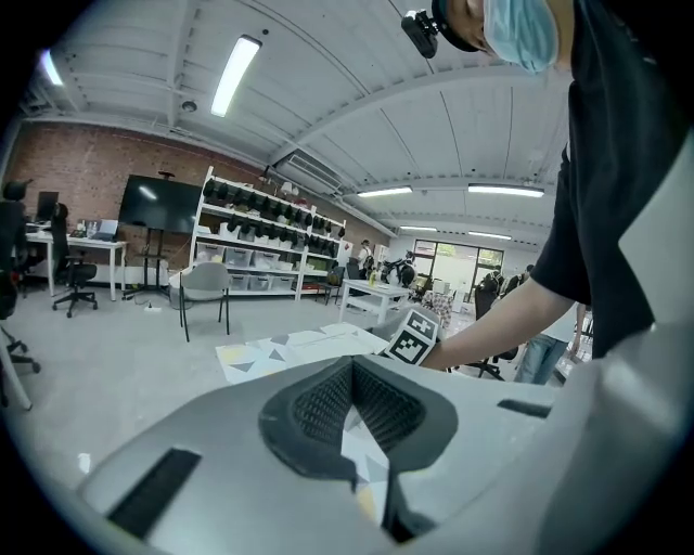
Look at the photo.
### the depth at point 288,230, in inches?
Somewhere near 118 in.

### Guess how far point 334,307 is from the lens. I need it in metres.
About 3.48 m.

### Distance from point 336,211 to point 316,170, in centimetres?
About 165 cm, straight-line.

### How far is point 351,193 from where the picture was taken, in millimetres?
3917 mm, roughly.

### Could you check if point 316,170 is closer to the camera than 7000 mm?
yes

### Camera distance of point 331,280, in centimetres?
About 374 cm.

